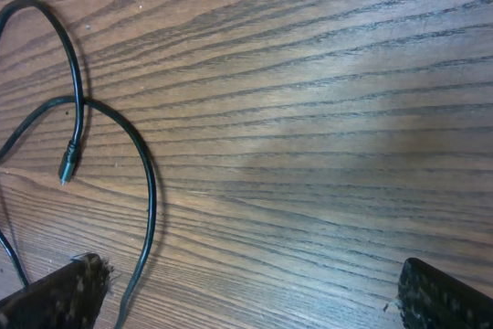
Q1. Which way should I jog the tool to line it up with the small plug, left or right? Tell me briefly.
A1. Left for the small plug.

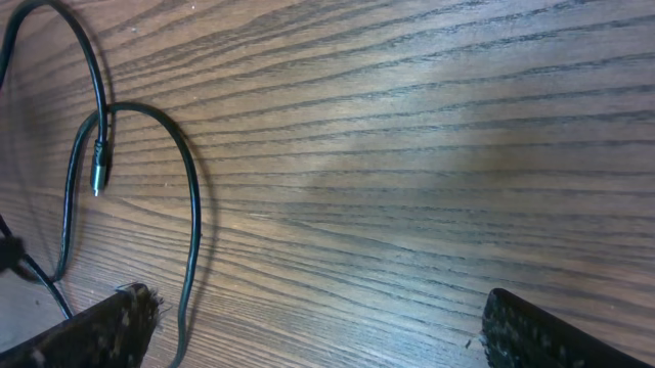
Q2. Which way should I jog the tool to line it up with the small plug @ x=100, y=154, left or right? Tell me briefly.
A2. Left for the small plug @ x=100, y=154.

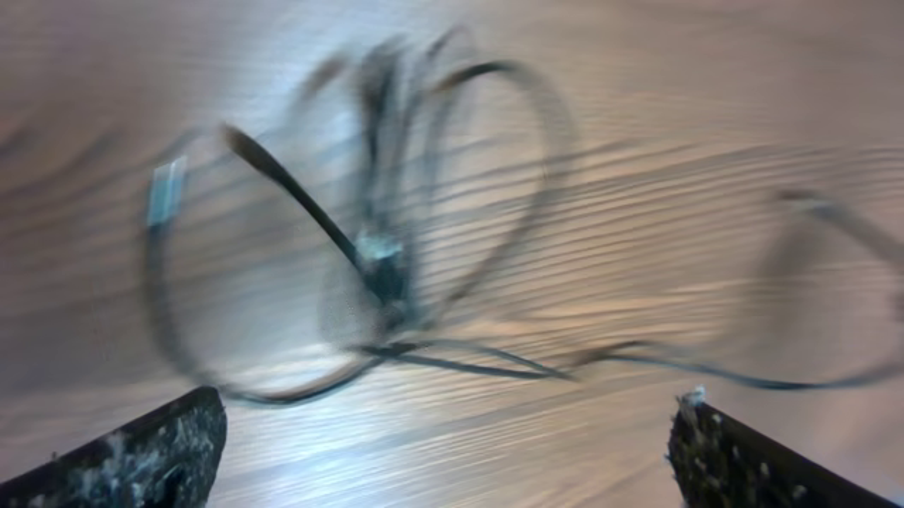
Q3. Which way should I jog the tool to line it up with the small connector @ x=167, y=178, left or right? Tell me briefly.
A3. Left for the small connector @ x=167, y=178.

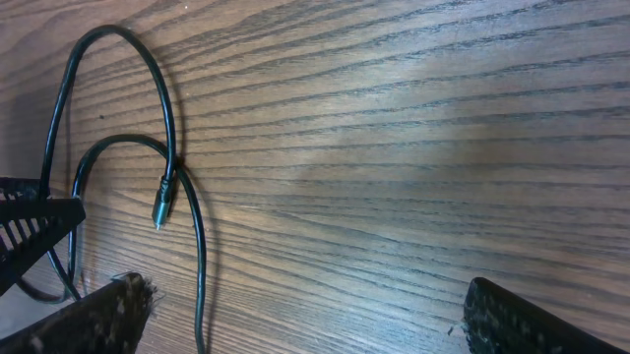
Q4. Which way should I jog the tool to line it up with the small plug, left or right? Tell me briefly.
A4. Left for the small plug.

